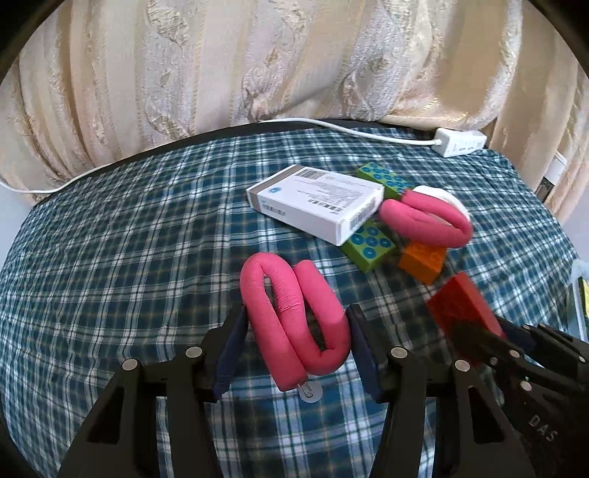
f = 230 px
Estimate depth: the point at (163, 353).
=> 12.1 cm
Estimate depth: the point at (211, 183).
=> 23.4 cm
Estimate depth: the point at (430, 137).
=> 32.4 cm
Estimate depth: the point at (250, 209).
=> 20.7 cm
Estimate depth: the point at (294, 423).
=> 9.9 cm
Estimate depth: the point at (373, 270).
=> 16.4 cm
